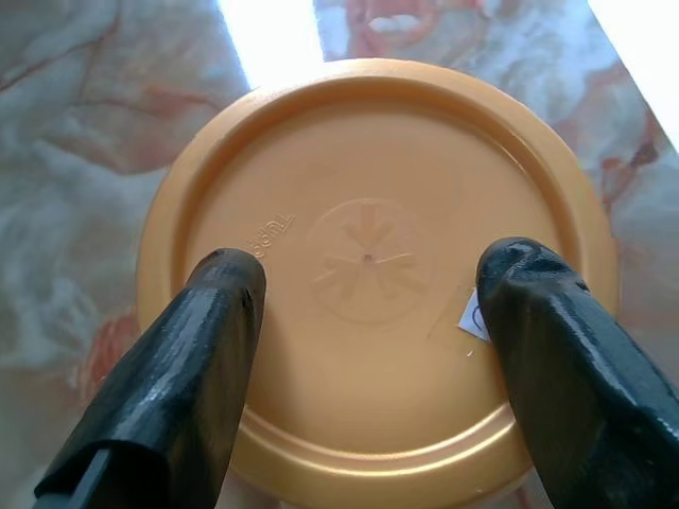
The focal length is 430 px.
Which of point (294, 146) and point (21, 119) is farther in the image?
point (21, 119)

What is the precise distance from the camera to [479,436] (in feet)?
0.30

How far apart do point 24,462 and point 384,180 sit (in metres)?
0.17

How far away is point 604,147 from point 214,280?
0.17 metres

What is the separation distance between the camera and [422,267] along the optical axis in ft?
0.38

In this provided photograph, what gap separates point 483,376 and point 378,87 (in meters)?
0.09

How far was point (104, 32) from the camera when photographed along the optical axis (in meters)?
0.23

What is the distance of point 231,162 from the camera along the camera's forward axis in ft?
0.43

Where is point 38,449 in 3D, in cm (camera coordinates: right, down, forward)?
(-11.5, 7.4, 15.8)

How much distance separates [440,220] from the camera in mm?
120

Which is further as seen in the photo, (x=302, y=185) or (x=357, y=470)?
(x=302, y=185)

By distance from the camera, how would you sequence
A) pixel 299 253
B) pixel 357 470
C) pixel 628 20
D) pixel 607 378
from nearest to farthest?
pixel 607 378 < pixel 357 470 < pixel 299 253 < pixel 628 20

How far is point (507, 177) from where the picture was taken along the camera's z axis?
123 millimetres

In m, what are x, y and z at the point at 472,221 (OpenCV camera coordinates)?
(0.035, -0.008, 0.119)

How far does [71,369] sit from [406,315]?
0.457 feet

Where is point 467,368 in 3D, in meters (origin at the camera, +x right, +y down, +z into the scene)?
(0.029, 0.028, 0.103)

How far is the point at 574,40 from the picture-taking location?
20.1 centimetres

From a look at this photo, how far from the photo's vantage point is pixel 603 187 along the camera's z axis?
6.81 inches

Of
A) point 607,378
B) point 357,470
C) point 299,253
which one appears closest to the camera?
point 607,378

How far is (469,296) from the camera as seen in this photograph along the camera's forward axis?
0.11 meters

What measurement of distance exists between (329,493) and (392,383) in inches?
1.13

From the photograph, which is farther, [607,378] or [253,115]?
[253,115]

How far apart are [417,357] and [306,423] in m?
0.03
